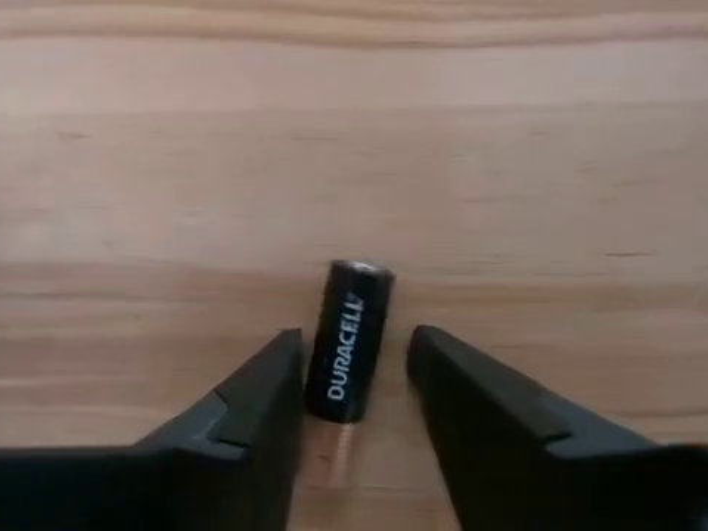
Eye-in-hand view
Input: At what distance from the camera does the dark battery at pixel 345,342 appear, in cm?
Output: Its depth is about 9.8 cm.
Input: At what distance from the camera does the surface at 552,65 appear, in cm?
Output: Its depth is about 10.2 cm.
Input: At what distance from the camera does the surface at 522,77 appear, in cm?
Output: Its depth is about 10.2 cm.
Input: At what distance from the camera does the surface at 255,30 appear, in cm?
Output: Its depth is about 9.9 cm.
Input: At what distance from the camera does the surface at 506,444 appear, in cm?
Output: Its depth is about 6.8 cm.
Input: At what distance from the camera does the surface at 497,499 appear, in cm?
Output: Its depth is about 7.1 cm.
